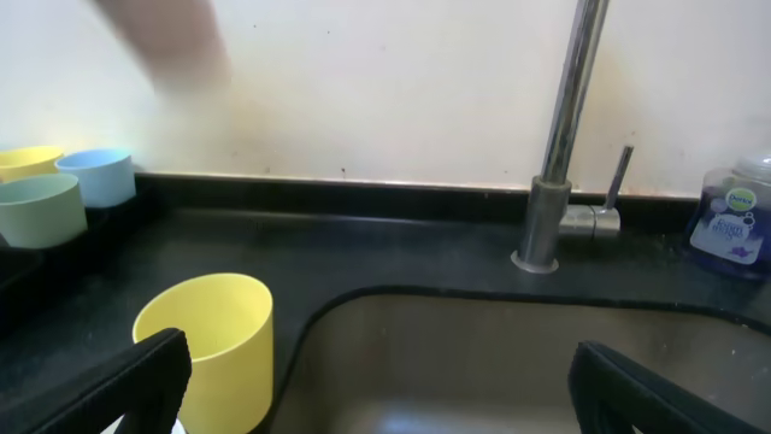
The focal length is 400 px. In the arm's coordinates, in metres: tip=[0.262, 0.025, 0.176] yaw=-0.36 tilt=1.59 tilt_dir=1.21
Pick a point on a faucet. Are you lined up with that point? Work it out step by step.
Faucet: at (566, 145)
Spot straight below the gripper: below the picture
Offset right in the picture ≈ 0.161 m
Offset up in the picture ≈ 0.276 m
Picture right, in the arm's axes = (cos(yaw), sin(yaw)) = (cos(-0.36), sin(-0.36)) = (0.936, -0.352)
Picture up, in the arm's axes = (-sin(yaw), cos(yaw)) = (0.352, 0.936)
Move = offset right × picture right + offset up × picture up = 0.161 × (0.936, -0.352) + 0.276 × (0.352, 0.936) = (0.248, 0.202) m
New position = tip + move = (0.262, 0.025) + (0.248, 0.202) = (0.510, 0.227) m
Length of the move = √(0.248² + 0.202²) = 0.320 m
Lined up (within 0.02 m)? 0.320 ≥ 0.02, so no
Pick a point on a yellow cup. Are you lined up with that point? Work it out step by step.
Yellow cup: at (206, 344)
Spot straight below the gripper: below the picture
Offset right in the picture ≈ -0.121 m
Offset up in the picture ≈ 0.116 m
Picture right, in the arm's axes = (cos(yaw), sin(yaw)) = (cos(-0.36), sin(-0.36)) = (0.936, -0.352)
Picture up, in the arm's axes = (-sin(yaw), cos(yaw)) = (0.352, 0.936)
Move = offset right × picture right + offset up × picture up = -0.121 × (0.936, -0.352) + 0.116 × (0.352, 0.936) = (-0.072, 0.151) m
New position = tip + move = (0.262, 0.025) + (-0.072, 0.151) = (0.190, 0.176) m
Length of the move = √((-0.072)² + 0.151²) = 0.167 m
Lined up (within 0.02 m)? 0.167 ≥ 0.02, so no
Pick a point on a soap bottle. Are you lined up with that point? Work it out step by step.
Soap bottle: at (734, 217)
Spot straight below the gripper: below the picture
Offset right in the picture ≈ 0.338 m
Offset up in the picture ≈ 0.276 m
Picture right, in the arm's axes = (cos(yaw), sin(yaw)) = (cos(-0.36), sin(-0.36)) = (0.936, -0.352)
Picture up, in the arm's axes = (-sin(yaw), cos(yaw)) = (0.352, 0.936)
Move = offset right × picture right + offset up × picture up = 0.338 × (0.936, -0.352) + 0.276 × (0.352, 0.936) = (0.414, 0.139) m
New position = tip + move = (0.262, 0.025) + (0.414, 0.139) = (0.676, 0.164) m
Length of the move = √(0.414² + 0.139²) = 0.437 m
Lined up (within 0.02 m)? 0.437 ≥ 0.02, so no
